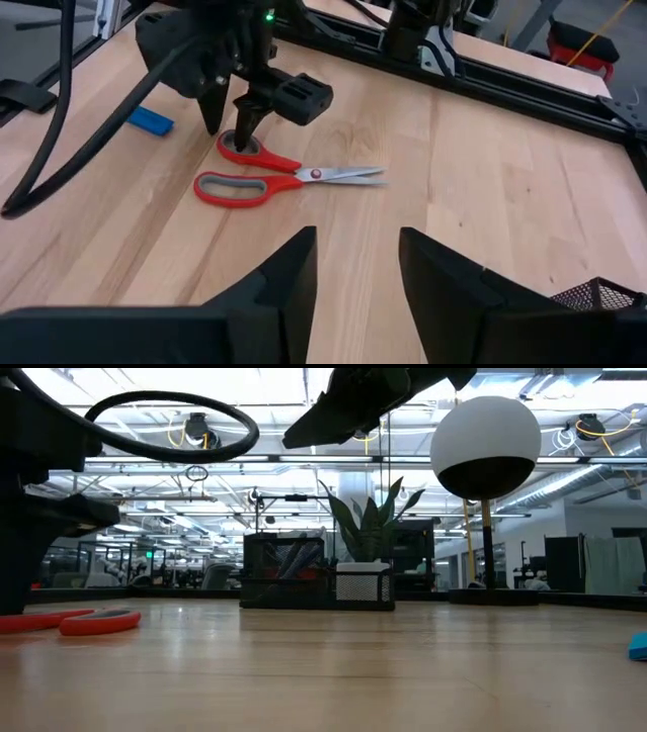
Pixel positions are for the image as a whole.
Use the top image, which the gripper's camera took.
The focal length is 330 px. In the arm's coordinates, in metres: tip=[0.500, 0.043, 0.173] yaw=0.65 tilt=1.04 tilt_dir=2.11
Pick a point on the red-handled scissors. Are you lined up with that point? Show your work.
Red-handled scissors: pixel (276, 180)
Spot straight below the gripper: (298, 350)
Offset right in the picture ≈ -0.031 m
Offset up in the picture ≈ 0.146 m
Picture right, in the arm's axes = (cos(yaw), sin(yaw)) = (cos(0.65), sin(0.65)) = (0.796, 0.605)
Picture up, in the arm's axes = (-sin(yaw), cos(yaw)) = (-0.605, 0.796)
Move = offset right * picture right + offset up * picture up = -0.031 * (0.796, 0.605) + 0.146 * (-0.605, 0.796) = (-0.113, 0.097) m
Target = tip + move = (0.500, 0.043) + (-0.113, 0.097) = (0.387, 0.140) m
Distance to move = sqrt((-0.113)^2 + 0.097^2) = 0.149 m
Lined up (within 0.02 m)? 0.149 >= 0.02, so no
